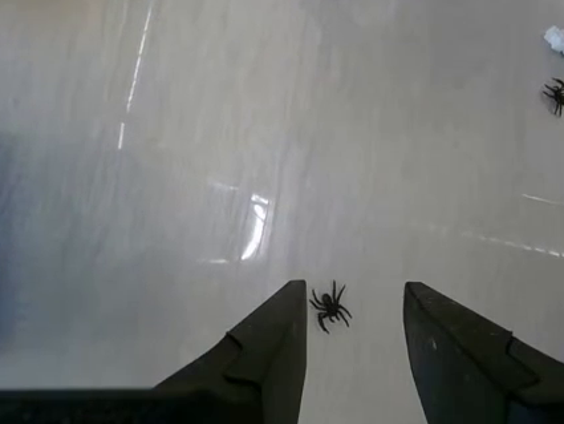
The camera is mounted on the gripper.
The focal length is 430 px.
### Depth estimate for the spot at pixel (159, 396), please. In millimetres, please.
About 36 millimetres.

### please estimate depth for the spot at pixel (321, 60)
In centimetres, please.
Approximately 31.1 centimetres.

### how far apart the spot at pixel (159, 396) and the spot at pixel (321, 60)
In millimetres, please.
They're about 305 millimetres apart.

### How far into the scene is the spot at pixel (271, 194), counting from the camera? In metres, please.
The camera is 0.289 metres from the spot at pixel (271, 194).

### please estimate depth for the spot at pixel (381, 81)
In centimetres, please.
The camera is 32.3 centimetres from the spot at pixel (381, 81).

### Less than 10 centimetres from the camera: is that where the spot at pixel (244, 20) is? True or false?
false

